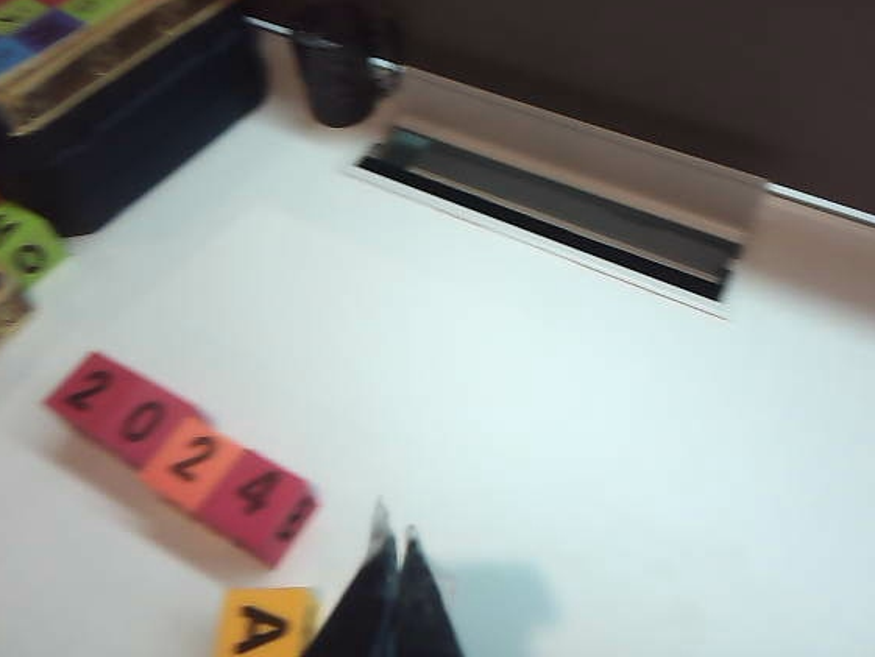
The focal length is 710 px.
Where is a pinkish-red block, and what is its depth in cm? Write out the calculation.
Pixel: (259, 504)
Edges: (222, 479), (298, 531)
Apparent span = sqrt((298 - 222)^2 + (531 - 479)^2) = 92 px
Actual span: about 6.1 cm
Distance = focal length * actual span / apparent span = 710 * 6.1 / 92 = 47.1 cm
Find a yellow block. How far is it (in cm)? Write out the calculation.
Pixel: (262, 621)
Edges: (220, 622), (314, 622)
Apparent span = 314 - 220 = 94 px
Actual span: about 5.4 cm
Distance = focal length * actual span / apparent span = 710 * 5.4 / 94 = 40.8 cm
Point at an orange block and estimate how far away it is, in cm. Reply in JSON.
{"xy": [197, 454], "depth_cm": 48.0}
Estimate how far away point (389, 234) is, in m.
0.657
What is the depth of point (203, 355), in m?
0.585
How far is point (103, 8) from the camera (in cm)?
62.9
